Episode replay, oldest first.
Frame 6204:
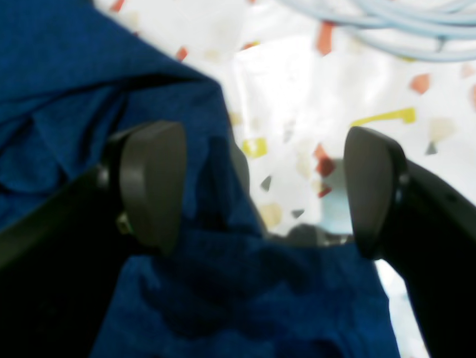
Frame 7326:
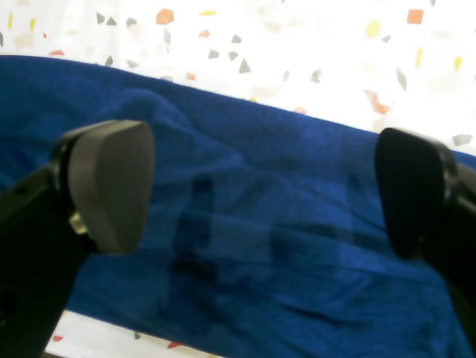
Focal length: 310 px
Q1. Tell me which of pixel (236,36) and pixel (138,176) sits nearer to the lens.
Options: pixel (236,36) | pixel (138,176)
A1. pixel (138,176)

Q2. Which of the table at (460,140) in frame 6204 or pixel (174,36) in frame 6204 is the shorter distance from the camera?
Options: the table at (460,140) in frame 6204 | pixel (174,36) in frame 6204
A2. the table at (460,140) in frame 6204

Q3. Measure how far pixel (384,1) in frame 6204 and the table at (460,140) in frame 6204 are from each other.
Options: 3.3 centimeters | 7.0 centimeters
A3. 7.0 centimeters

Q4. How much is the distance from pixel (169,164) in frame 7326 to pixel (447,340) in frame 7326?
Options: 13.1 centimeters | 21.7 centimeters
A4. 21.7 centimeters

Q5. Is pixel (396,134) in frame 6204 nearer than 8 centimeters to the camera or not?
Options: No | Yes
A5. No

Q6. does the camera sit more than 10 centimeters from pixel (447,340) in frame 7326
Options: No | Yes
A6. Yes

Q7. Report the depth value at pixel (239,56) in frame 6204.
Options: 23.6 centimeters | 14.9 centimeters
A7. 14.9 centimeters

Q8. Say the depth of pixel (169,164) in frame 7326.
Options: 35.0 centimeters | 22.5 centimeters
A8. 22.5 centimeters

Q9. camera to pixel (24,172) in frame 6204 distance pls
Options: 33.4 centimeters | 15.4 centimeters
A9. 15.4 centimeters

